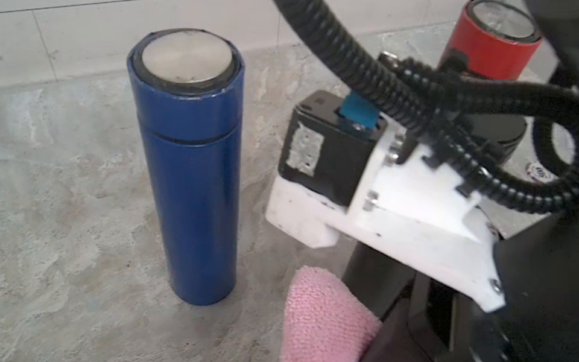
Looking through the camera, the spot at pixel (53, 291) is about 36.2 centimetres away.
The distance separating the spot at pixel (449, 279) and the spot at pixel (575, 341) is roughly 4.4 centimetres.
From where the picture was taken, the spot at pixel (575, 341) is about 12.6 centimetres away.
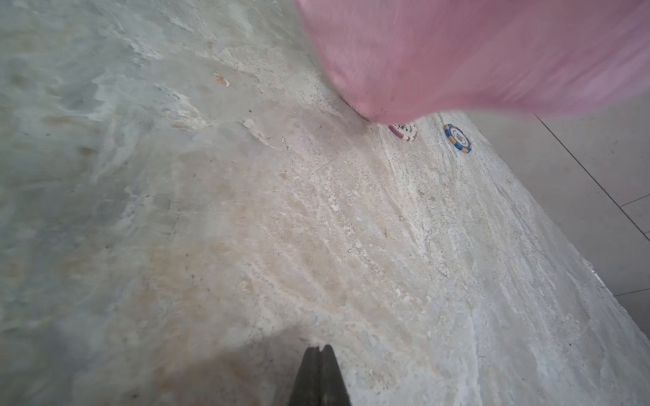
Looking through the camera, the spot at pixel (132, 122) is about 11.4 centimetres away.
The distance separating the spot at pixel (205, 271) and the spot at pixel (543, 335) is roughly 24.2 centimetres.
From where the picture was taken, the spot at pixel (205, 271) is about 9.6 centimetres away.
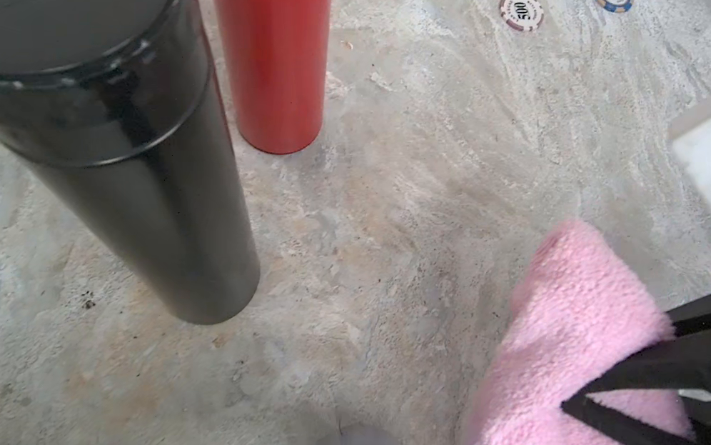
Looking through the camera, the spot at pixel (26, 37) is about 10.5 centimetres away.
The distance separating the spot at pixel (366, 105) and the spot at pixel (439, 58) is roughly 7.8 centimetres.
From where the picture was taken, the spot at pixel (559, 61) is about 41.0 centimetres away.
